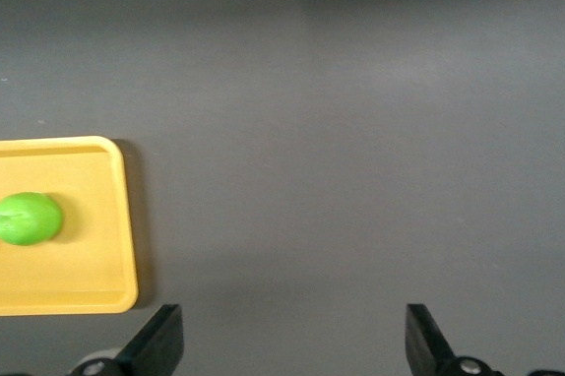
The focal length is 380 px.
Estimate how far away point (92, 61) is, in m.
0.55
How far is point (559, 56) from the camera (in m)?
0.51
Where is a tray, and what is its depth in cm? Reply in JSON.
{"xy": [113, 232], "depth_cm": 57.9}
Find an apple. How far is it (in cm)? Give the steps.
Position in the image: (27, 219)
Endpoints: (28, 192), (28, 245)
Span in the image = 245 - 192 = 53 px
Physical span ~ 7.6 cm
Depth = focal length * physical span / span in the image = 380 * 7.6 / 53 = 54.5 cm
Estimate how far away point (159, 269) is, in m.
0.58
